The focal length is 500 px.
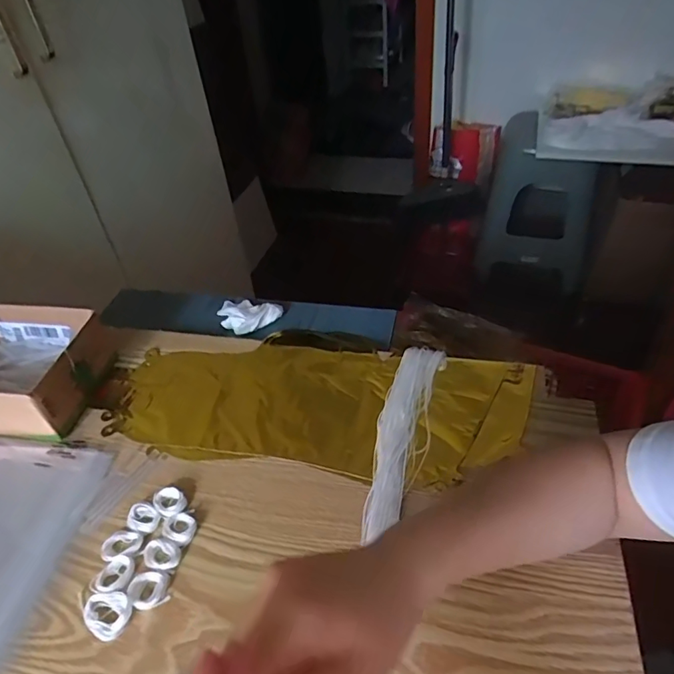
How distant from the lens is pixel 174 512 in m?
0.43

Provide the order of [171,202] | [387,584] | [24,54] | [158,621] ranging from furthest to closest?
[171,202], [24,54], [158,621], [387,584]

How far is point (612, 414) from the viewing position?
89.2 cm

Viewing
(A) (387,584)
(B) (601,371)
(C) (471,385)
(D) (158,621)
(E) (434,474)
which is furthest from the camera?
(B) (601,371)

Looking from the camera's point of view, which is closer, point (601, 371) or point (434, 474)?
point (434, 474)

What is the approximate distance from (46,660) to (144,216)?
1264 mm

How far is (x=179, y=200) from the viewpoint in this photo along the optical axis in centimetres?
144.2

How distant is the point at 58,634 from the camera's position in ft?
1.22

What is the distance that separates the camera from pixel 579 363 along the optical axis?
900mm

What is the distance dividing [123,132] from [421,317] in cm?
90.6

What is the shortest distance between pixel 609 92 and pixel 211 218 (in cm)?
193.7

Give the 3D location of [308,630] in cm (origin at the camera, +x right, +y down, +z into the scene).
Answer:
(-1.2, 12.0, 20.4)

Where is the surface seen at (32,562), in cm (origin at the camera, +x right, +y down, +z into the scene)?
(-25.5, 18.9, 41.8)

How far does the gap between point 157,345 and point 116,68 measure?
898 mm

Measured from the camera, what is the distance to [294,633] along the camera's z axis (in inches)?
7.95

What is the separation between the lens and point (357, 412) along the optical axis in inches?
19.64

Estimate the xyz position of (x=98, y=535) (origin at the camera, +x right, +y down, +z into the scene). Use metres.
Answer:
(-0.205, 0.171, 0.428)

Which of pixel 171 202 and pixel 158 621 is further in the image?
pixel 171 202

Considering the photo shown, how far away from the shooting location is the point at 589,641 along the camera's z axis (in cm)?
34.1

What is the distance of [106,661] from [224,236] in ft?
4.31

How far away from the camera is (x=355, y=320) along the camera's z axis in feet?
2.10

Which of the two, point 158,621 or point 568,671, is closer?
point 568,671
